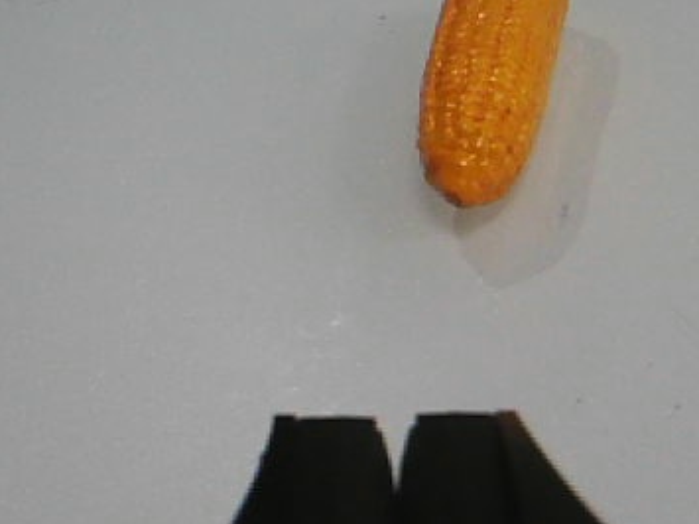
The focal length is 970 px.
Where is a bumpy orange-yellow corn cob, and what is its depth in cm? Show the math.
Pixel: (499, 30)
Opposite edges: (433, 48), (549, 78)
Size in the image = √((549 − 433)² + (78 − 48)²) = 120 px
Real size ≈ 4.1 cm
Depth = focal length × real size ÷ size in the image = 970 × 4.1 ÷ 120 = 33.1 cm
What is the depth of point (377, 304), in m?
0.30
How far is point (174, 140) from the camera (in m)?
0.39
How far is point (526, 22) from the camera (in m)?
0.33
